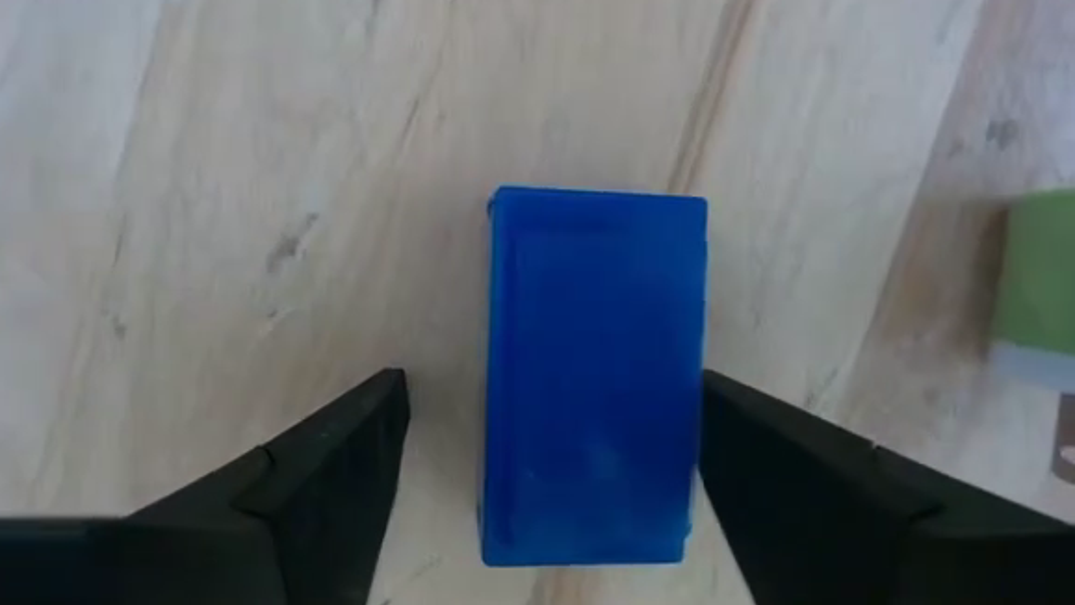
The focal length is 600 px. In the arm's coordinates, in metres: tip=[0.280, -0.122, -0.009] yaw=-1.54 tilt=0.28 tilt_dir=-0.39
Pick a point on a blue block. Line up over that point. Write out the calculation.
Blue block: pixel (595, 375)
Spot straight below the gripper: (540, 388)
Error right in the picture ~ 0.004 m
Error up in the picture ~ 0.007 m
Picture right, in the arm's axes = (cos(yaw), sin(yaw)) = (cos(-1.54), sin(-1.54)) = (0.031, -1.000)
Picture up, in the arm's axes = (-sin(yaw), cos(yaw)) = (1.000, 0.031)
Move = error right * picture right + error up * picture up = 0.004 * (0.031, -1.000) + 0.007 * (1.000, 0.031) = (0.007, -0.004) m
Target = tip + move = (0.280, -0.122) + (0.007, -0.004) = (0.287, -0.126) m
Distance to move = sqrt(0.007**2 + (-0.004)**2) = 0.008 m
Already lined up (within 0.02 m)? 0.008 < 0.02, so yes
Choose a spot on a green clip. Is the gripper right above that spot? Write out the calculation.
Green clip: pixel (1044, 288)
Spot straight below the gripper: (540, 388)
Error right in the picture ~ 0.087 m
Error up in the picture ~ 0.018 m
Picture right, in the arm's axes = (cos(yaw), sin(yaw)) = (cos(-1.54), sin(-1.54)) = (0.031, -1.000)
Picture up, in the arm's axes = (-sin(yaw), cos(yaw)) = (1.000, 0.031)
Move = error right * picture right + error up * picture up = 0.087 * (0.031, -1.000) + 0.018 * (1.000, 0.031) = (0.021, -0.086) m
Target = tip + move = (0.280, -0.122) + (0.021, -0.086) = (0.301, -0.208) m
Distance to move = sqrt(0.021**2 + (-0.086)**2) = 0.089 m
Lined up (within 0.02 m)? 0.089 >= 0.02, so no
